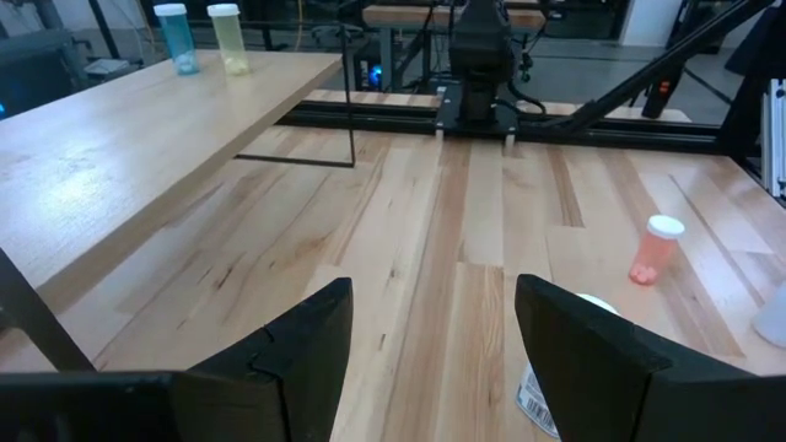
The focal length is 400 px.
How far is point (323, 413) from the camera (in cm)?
8.0
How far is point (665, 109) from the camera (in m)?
0.707
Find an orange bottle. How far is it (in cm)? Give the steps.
Location: (665, 226)
Opposite edges: (643, 285), (669, 218)
Size in the image = sqrt((669 - 643)**2 + (285 - 218)**2) = 72 px
Real size ~ 6.5 cm
Depth = focal length * real size / size in the image = 400 * 6.5 / 72 = 36.1 cm
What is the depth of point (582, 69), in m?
3.309
